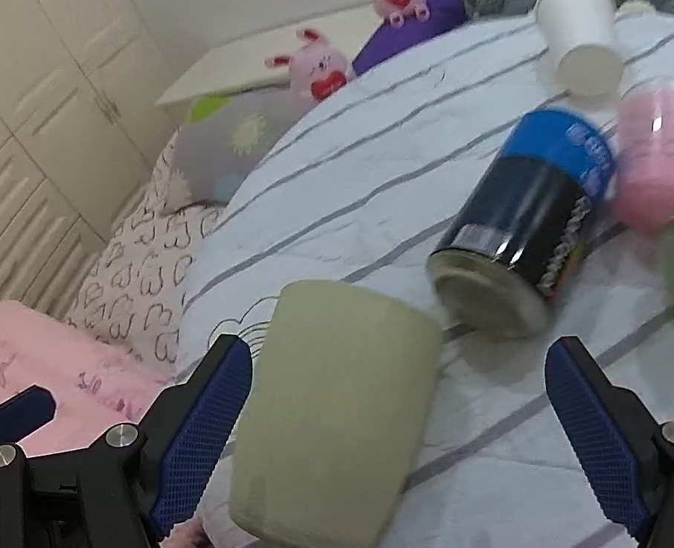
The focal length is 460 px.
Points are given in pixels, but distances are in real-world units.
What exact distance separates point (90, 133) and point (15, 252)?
571 mm

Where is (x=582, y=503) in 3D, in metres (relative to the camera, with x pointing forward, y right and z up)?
(0.152, 0.095, -0.098)

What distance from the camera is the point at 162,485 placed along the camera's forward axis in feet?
0.24

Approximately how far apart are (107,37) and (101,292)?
1.12 metres

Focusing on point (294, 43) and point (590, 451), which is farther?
point (294, 43)

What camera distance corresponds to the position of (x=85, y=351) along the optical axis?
807 mm

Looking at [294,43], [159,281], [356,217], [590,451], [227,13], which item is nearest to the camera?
[590,451]

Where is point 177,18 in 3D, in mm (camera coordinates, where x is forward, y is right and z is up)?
(1630, -704, 1035)

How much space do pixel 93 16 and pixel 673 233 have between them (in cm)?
205.6

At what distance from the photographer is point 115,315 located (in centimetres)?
111.9

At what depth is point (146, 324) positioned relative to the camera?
1.04 meters

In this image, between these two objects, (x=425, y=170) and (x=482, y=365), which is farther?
(x=425, y=170)

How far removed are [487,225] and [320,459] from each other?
11.7 cm

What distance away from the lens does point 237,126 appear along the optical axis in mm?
1131

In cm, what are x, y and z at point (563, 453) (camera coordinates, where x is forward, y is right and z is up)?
(16.9, 9.3, -7.9)

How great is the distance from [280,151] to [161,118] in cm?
177.7

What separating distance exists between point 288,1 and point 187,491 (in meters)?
1.63

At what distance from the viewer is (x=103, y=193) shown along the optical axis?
1732 millimetres

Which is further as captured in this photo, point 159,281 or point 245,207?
point 159,281

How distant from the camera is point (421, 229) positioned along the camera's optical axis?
0.918 ft

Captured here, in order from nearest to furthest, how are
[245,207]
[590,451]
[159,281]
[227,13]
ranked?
[590,451]
[245,207]
[159,281]
[227,13]

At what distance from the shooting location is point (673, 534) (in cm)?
4.8

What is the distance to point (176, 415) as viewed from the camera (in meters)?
0.09
